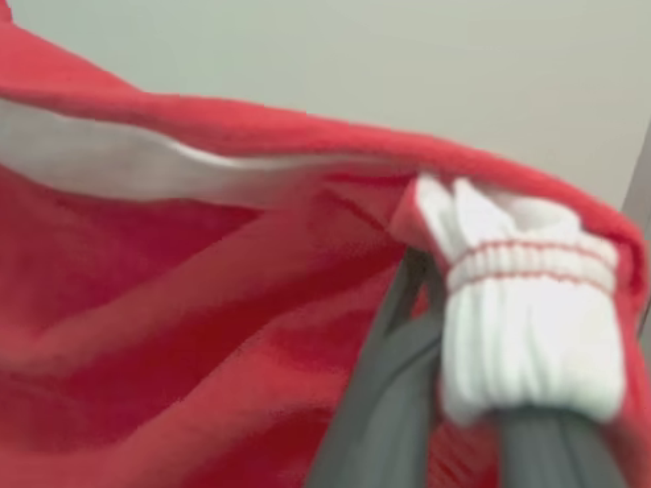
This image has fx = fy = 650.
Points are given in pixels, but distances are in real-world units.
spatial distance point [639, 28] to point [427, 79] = 16.0cm
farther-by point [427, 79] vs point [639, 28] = 10.1cm
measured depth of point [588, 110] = 40.5cm
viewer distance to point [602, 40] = 39.0cm
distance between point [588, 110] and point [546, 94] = 3.2cm
